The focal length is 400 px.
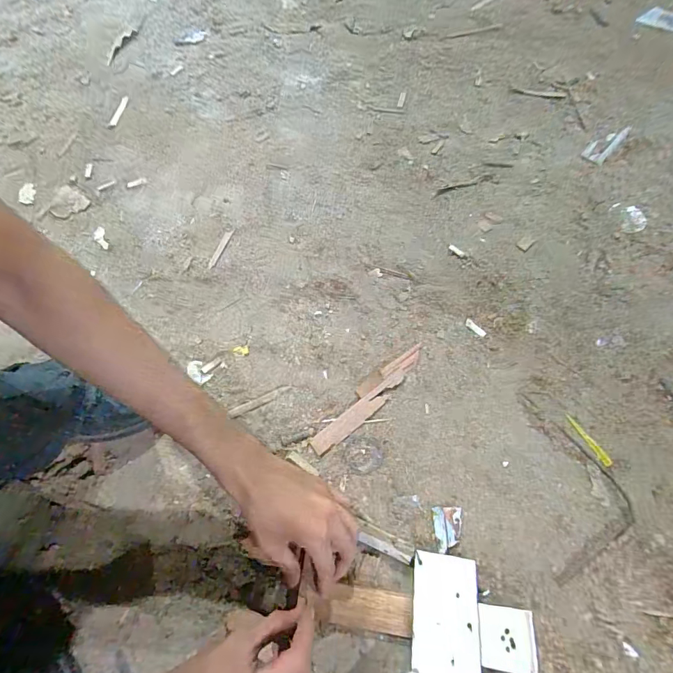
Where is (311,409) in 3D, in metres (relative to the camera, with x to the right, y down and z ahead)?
(-0.032, 0.091, 0.497)

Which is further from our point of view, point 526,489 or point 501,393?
point 501,393

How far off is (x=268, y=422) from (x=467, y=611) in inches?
11.25

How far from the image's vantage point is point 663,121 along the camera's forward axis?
2.176 feet

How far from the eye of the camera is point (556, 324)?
526 millimetres

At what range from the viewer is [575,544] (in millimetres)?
419

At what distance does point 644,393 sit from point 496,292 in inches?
8.38

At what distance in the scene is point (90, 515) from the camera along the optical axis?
45.3 cm

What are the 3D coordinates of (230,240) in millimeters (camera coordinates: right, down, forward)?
(-159, -146, 600)

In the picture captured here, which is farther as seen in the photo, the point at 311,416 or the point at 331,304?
the point at 331,304

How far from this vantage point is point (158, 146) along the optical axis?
701 millimetres

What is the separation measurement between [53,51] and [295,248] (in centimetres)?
74.7

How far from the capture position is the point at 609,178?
2.040 feet

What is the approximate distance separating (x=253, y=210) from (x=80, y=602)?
0.539 metres

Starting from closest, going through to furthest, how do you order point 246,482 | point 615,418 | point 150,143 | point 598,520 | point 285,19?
point 246,482 < point 598,520 < point 615,418 < point 150,143 < point 285,19

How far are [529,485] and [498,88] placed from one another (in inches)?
26.56

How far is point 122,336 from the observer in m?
0.325

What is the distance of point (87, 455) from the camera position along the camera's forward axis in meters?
0.476

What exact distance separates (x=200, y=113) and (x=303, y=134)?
0.209m

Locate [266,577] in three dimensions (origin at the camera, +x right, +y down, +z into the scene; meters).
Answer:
(-0.074, 0.256, 0.422)

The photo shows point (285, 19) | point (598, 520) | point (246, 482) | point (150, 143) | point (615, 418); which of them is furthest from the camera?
point (285, 19)

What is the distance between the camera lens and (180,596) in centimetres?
41.8

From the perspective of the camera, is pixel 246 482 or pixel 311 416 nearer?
pixel 246 482
